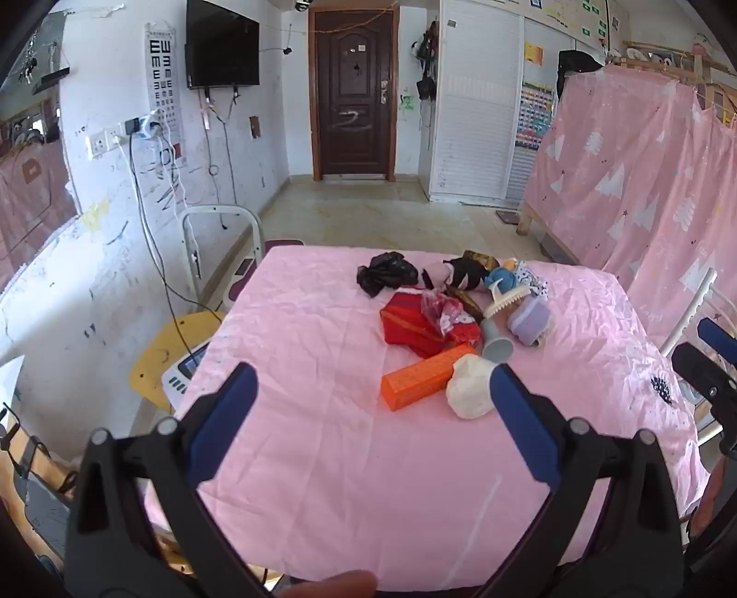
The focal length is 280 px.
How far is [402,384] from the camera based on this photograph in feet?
0.702

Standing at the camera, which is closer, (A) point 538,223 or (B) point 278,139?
(A) point 538,223

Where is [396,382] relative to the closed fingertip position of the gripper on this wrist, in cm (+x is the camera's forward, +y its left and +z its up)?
(8.5, -1.9, -3.7)

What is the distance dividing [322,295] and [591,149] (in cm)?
185.4

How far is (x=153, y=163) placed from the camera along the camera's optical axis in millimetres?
826

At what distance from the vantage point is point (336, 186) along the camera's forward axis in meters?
2.786

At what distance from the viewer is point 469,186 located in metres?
2.425

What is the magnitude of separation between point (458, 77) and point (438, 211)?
122.4 centimetres

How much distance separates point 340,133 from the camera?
2.647 m

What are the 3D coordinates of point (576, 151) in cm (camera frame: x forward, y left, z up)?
(130.3, -131.0, 90.0)

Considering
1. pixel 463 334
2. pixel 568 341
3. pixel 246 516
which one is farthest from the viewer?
pixel 568 341

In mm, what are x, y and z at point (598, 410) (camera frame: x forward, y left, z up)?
(196, -225, -118)

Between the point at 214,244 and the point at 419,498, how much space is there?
165.6 cm

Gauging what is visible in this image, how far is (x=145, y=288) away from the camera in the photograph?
0.871m

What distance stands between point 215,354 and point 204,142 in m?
1.487

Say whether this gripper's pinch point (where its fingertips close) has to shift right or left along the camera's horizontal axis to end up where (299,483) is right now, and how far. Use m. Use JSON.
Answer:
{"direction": "left", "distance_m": 0.053}

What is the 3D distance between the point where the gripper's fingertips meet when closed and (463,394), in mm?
109

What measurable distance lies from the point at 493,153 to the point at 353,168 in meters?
1.480

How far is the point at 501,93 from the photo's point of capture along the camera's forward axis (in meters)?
1.815

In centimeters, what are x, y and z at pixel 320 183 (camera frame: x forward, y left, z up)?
(287.5, 55.6, 116.3)

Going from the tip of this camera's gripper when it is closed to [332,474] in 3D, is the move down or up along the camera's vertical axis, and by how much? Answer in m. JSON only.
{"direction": "down", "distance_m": 0.098}

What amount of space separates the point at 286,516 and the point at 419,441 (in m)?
0.116

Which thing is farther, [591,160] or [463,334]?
[591,160]

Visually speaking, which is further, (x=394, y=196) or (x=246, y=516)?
(x=394, y=196)

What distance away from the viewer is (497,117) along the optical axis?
1.972 metres

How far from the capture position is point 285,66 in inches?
81.69

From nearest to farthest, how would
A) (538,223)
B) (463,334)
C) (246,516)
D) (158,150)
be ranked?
(246,516) < (463,334) < (158,150) < (538,223)
